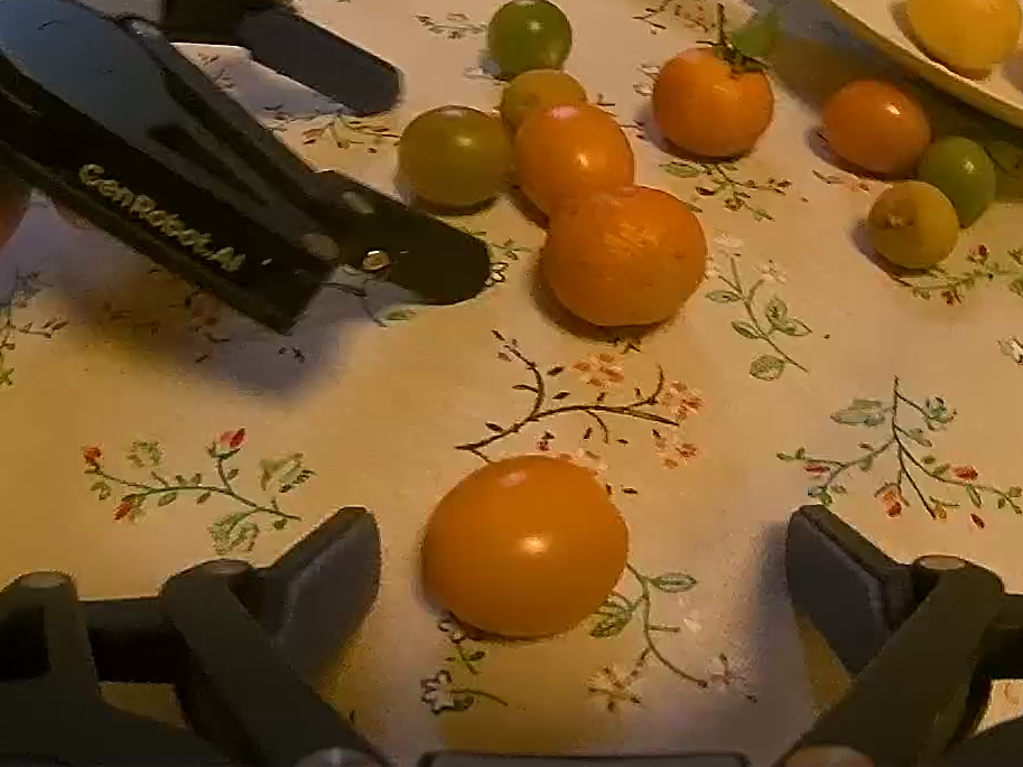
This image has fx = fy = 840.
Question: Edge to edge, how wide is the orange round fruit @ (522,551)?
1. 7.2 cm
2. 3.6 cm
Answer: 2

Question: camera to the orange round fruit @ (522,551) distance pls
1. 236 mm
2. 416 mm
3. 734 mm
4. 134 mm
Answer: 4

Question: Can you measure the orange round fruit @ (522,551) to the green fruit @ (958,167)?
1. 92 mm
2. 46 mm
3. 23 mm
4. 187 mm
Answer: 4

